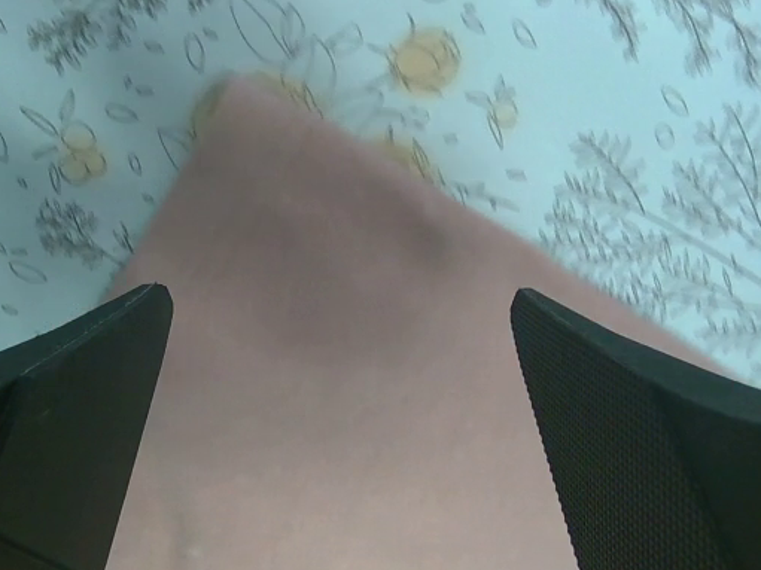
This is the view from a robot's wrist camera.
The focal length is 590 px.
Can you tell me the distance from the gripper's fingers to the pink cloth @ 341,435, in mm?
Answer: Looks like 77 mm.
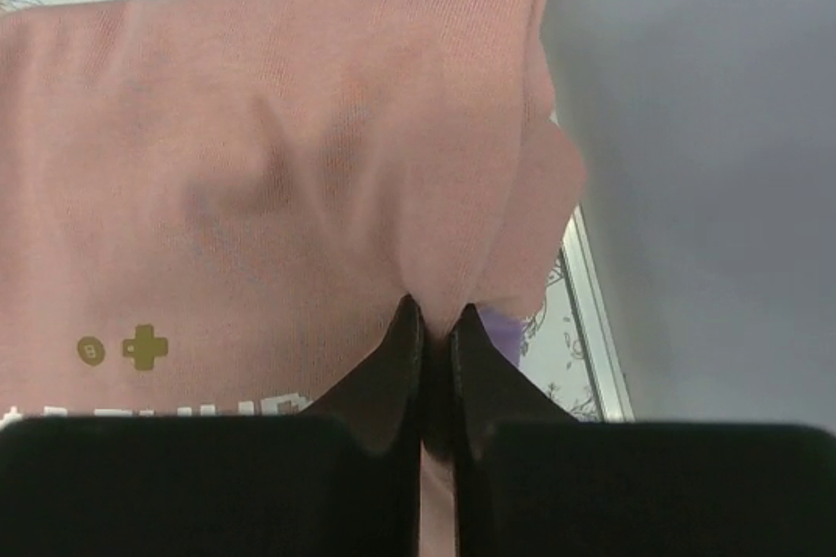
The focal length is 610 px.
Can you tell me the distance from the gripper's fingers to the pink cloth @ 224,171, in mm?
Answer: Looks like 61 mm.
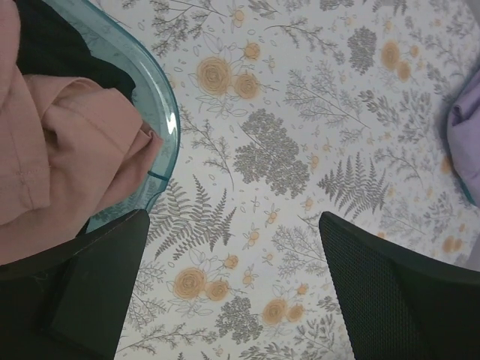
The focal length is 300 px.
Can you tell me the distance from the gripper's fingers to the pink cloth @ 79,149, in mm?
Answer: Looks like 112 mm.
